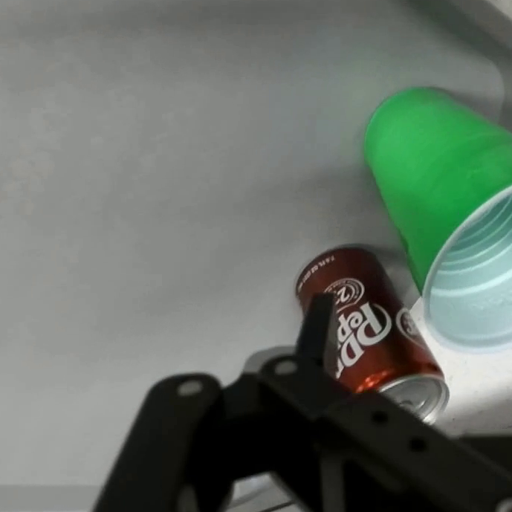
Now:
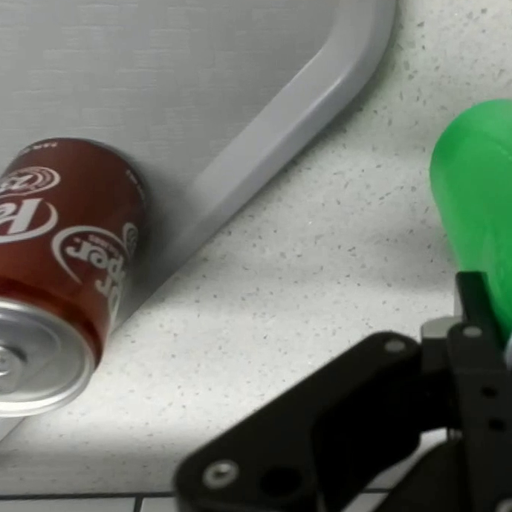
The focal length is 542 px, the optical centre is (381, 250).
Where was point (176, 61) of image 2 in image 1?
hidden
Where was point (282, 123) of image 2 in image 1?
hidden
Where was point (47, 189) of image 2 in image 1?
[363, 294]
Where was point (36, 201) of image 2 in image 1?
[367, 305]
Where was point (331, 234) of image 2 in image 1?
hidden
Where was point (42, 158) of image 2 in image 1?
[335, 271]
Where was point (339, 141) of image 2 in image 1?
hidden
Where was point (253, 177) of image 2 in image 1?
hidden
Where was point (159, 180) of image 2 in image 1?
[386, 255]
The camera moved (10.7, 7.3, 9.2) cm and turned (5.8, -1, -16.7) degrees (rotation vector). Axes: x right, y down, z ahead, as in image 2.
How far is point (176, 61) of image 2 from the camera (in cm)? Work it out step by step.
In image 1: hidden, so can't triangulate
Depth ≈ 22.3 cm
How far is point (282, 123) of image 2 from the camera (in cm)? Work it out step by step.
In image 1: hidden, so can't triangulate
Depth ≈ 23.7 cm
